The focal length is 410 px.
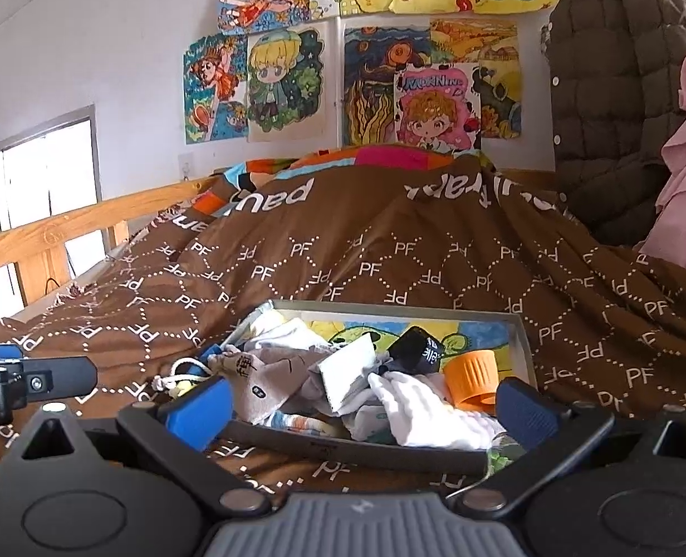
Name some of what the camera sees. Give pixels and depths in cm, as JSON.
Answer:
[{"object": "shallow metal tray", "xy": [359, 453], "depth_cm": 32.2}, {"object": "brown patterned bedspread", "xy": [637, 338], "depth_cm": 35.6}, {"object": "brown quilted jacket", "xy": [626, 88], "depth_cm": 58.9}, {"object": "orange cap", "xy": [473, 375], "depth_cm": 32.2}, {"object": "grey drawstring pouch", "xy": [269, 377], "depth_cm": 36.7}, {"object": "wooden rail", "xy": [24, 250], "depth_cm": 54.3}]

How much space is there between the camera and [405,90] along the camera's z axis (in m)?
1.090

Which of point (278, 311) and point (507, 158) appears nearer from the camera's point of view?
point (278, 311)

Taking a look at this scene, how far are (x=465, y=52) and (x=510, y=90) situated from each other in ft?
0.564

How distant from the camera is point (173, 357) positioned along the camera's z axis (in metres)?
0.462

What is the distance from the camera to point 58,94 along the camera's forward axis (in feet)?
4.541

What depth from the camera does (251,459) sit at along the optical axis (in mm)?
338

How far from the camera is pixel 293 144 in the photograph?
122.1 centimetres

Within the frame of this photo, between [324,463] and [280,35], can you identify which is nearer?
[324,463]

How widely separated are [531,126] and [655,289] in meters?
0.806

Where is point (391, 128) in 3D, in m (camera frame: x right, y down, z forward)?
(0.136, -0.433, 1.135)

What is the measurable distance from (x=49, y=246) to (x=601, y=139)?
1.072 metres

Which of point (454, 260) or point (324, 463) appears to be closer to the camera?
point (324, 463)

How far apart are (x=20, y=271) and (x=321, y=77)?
96.8 centimetres

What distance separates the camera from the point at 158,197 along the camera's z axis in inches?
36.52

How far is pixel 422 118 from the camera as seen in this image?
110.2 centimetres

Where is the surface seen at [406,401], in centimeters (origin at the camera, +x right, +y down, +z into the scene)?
(4.9, 9.7, 31.3)

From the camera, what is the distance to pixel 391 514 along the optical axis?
0.172 ft
